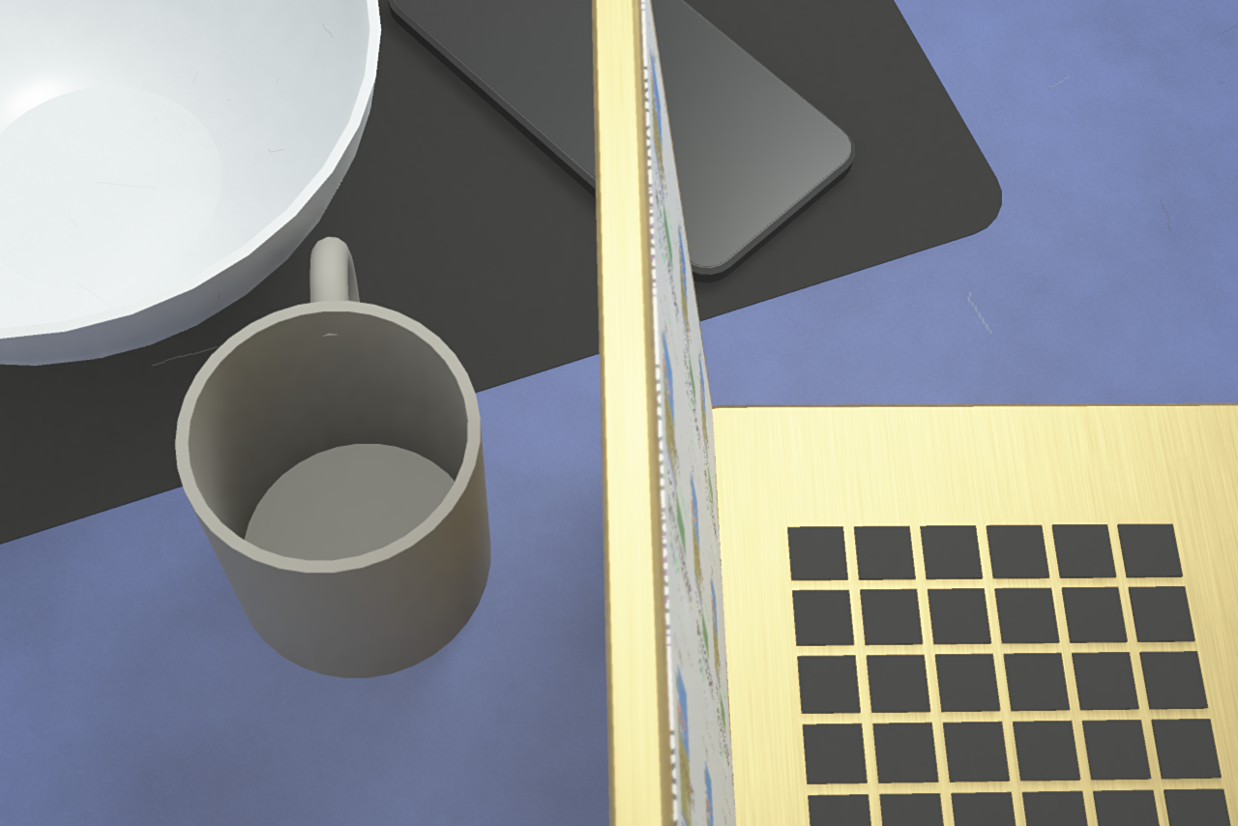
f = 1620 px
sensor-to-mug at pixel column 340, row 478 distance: 18 in
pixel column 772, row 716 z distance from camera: 17 in
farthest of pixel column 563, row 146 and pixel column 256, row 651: pixel column 563, row 146
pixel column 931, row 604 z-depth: 18 in
